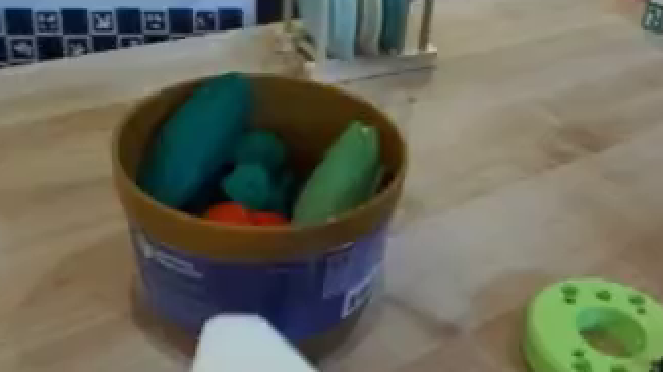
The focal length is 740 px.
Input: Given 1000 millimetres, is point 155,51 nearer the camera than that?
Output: Yes
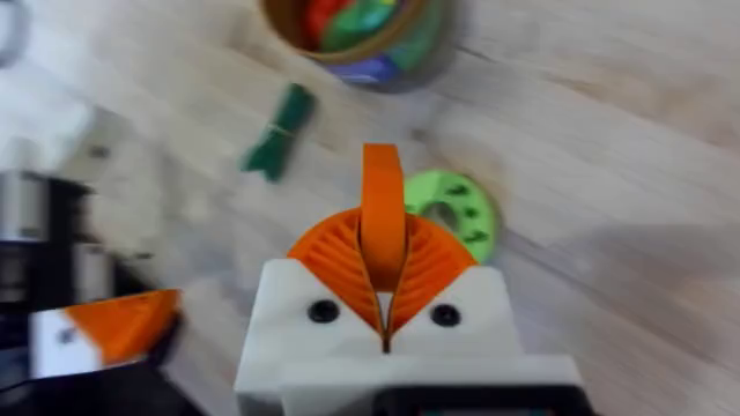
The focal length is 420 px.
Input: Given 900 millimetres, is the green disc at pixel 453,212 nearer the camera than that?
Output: Yes
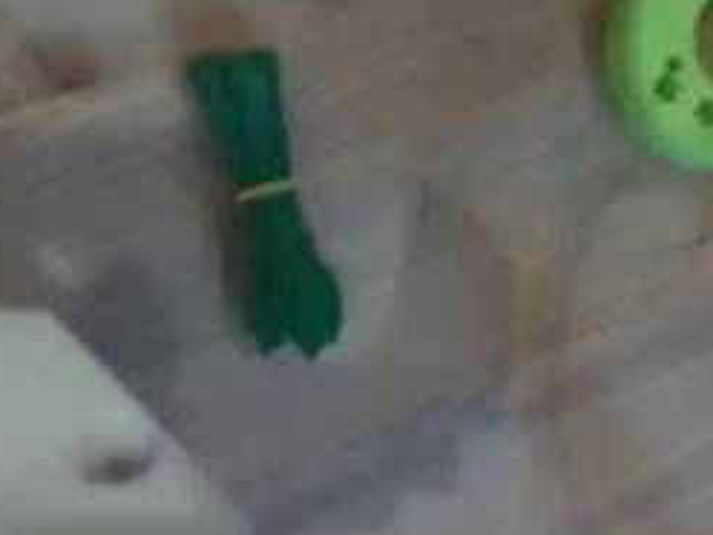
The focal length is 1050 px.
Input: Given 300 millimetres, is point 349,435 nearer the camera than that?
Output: No
